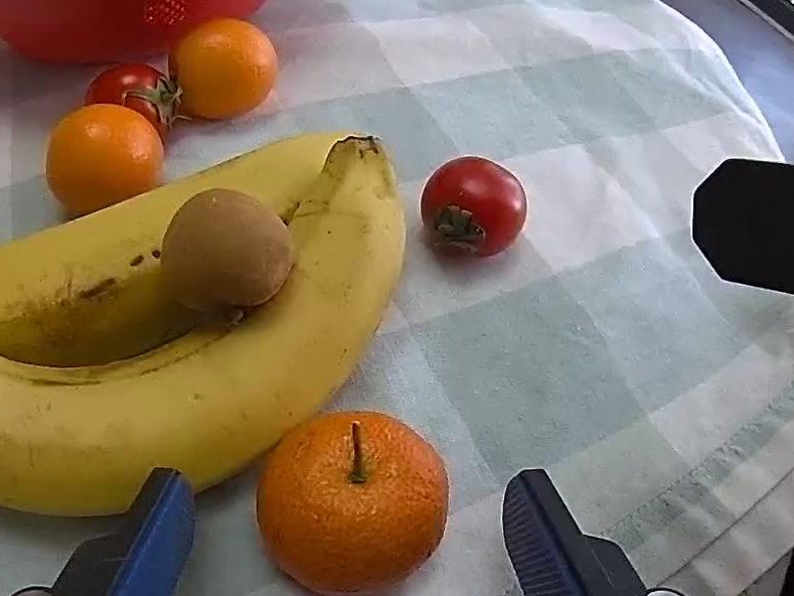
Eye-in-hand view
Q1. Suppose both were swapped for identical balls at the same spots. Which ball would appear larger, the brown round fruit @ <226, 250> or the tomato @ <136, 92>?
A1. The brown round fruit

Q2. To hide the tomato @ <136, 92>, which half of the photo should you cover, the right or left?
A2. Left

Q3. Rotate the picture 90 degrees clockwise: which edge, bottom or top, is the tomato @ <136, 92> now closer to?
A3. Top

